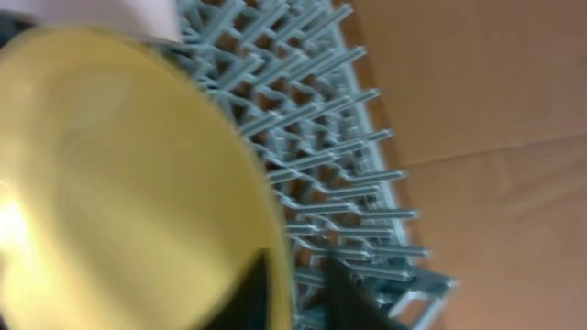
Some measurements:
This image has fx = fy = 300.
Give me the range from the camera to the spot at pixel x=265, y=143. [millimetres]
348 millimetres
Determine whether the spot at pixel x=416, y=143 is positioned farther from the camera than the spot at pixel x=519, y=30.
yes
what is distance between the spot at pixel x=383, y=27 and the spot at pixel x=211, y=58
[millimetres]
323 millimetres
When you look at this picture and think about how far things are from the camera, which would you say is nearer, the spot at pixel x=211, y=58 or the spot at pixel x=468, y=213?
the spot at pixel x=211, y=58
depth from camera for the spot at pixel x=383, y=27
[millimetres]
495 millimetres
